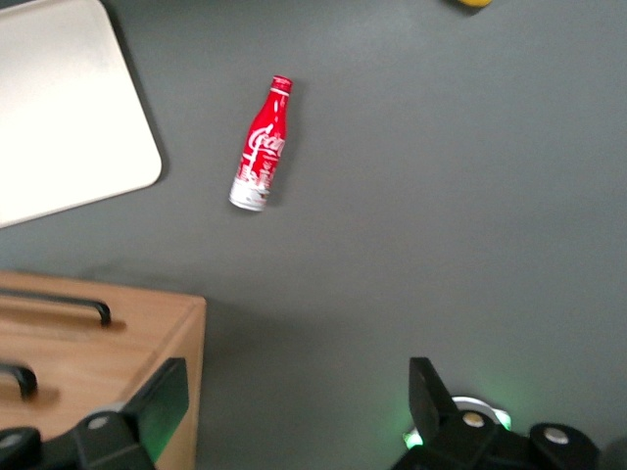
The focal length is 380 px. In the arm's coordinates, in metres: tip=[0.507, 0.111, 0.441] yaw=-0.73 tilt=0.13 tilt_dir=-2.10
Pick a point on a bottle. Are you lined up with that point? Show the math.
Bottle: pixel (263, 146)
Where the gripper would land: (305, 197)
Gap right in the image ≈ -0.055 m
Gap up in the image ≈ 0.081 m
Image right, in the arm's axes = (cos(yaw), sin(yaw)) = (cos(-0.73), sin(-0.73)) = (0.745, -0.667)
Image up, in the arm's axes = (-sin(yaw), cos(yaw)) = (0.667, 0.745)
Move = gap right × image right + gap up × image up = -0.055 × (0.745, -0.667) + 0.081 × (0.667, 0.745) = (0.013, 0.097) m
Target = tip + move = (0.507, 0.111) + (0.013, 0.097) = (0.520, 0.208) m
Distance to move = √(0.013² + 0.097²) = 0.098 m
Lined up (within 0.02 m)? 0.098 ≥ 0.02, so no
